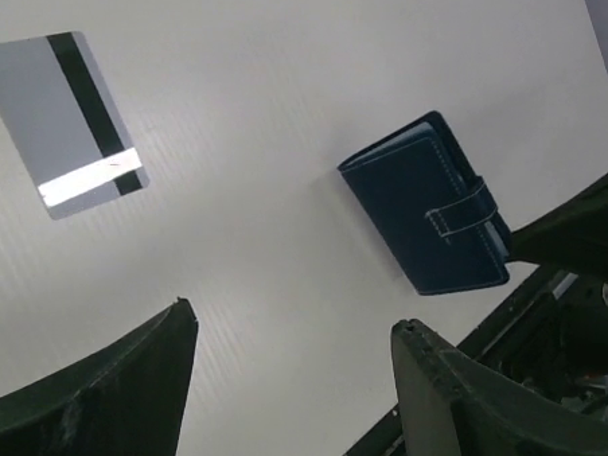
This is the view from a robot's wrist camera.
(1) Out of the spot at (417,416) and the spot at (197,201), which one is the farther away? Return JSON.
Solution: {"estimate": "spot at (197,201)"}
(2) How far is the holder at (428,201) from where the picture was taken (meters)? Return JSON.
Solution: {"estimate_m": 0.308}
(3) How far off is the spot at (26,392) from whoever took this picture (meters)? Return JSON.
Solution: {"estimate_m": 0.091}
